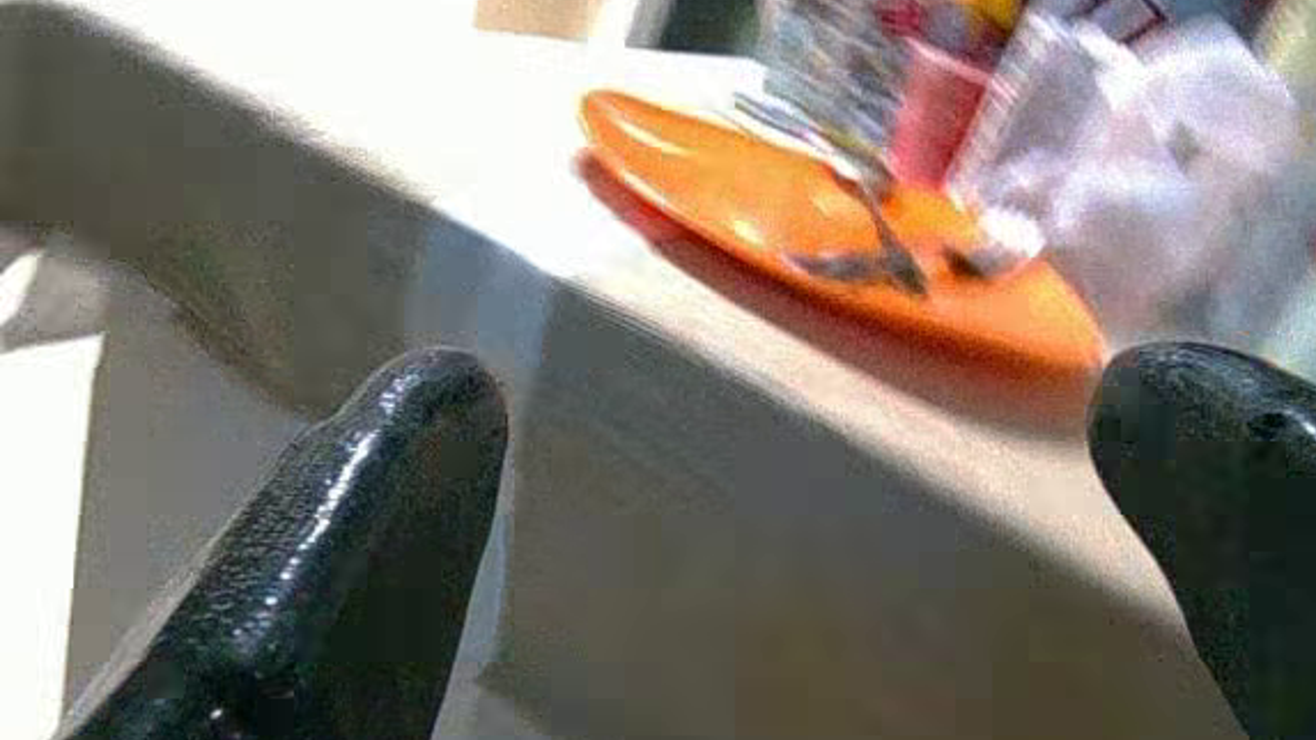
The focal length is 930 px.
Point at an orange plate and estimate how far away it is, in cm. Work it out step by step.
Pixel: (742, 205)
Opposite edges: (595, 154), (1092, 320)
Span in pixels = √((1092 − 595)² + (320 − 154)²) = 524 px
Physical span ≈ 21.2 cm
Distance from the camera = focal length × physical span ÷ span in pixels = 930 × 21.2 ÷ 524 = 37.6 cm
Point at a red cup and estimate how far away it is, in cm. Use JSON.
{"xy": [947, 83], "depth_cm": 55.7}
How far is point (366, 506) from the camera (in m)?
0.068
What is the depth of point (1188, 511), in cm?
8.5
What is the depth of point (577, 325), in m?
0.271
